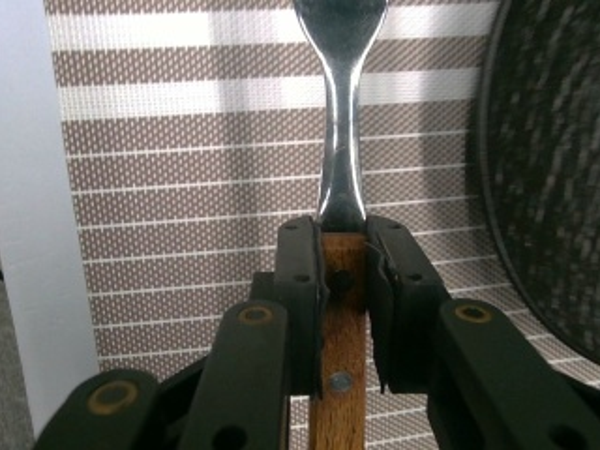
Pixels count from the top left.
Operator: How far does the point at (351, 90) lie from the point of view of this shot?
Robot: 93 mm
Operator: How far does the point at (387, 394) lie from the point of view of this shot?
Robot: 177 mm
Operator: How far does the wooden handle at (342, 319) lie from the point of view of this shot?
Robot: 93 mm
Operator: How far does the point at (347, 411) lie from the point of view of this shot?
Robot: 94 mm
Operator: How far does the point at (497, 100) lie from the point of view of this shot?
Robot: 135 mm
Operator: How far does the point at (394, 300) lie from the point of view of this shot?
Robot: 77 mm
